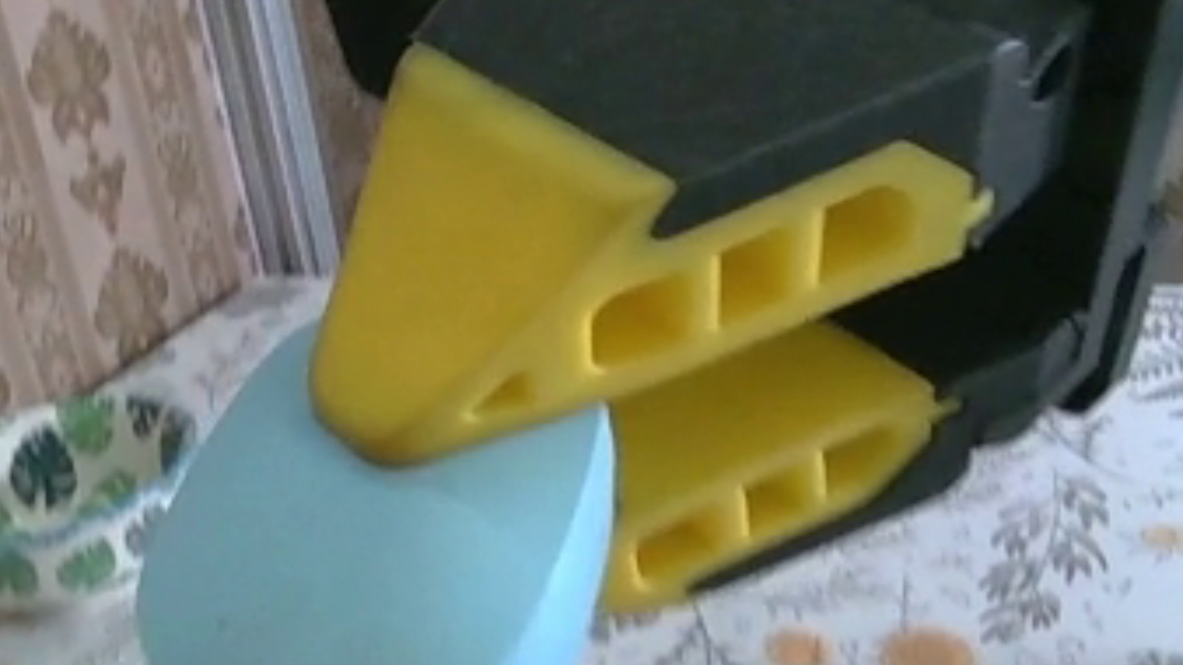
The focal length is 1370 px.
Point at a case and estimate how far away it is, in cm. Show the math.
Location: (379, 635)
Edge pixels: (152, 537), (579, 660)
Size in pixels = √((579 - 152)² + (660 - 537)²) = 444 px
Actual size ≈ 4.2 cm
Depth = focal length · actual size / size in pixels = 1370 · 4.2 / 444 = 13.0 cm
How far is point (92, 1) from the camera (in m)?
0.76
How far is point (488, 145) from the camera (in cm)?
12.6
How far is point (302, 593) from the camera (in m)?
0.12
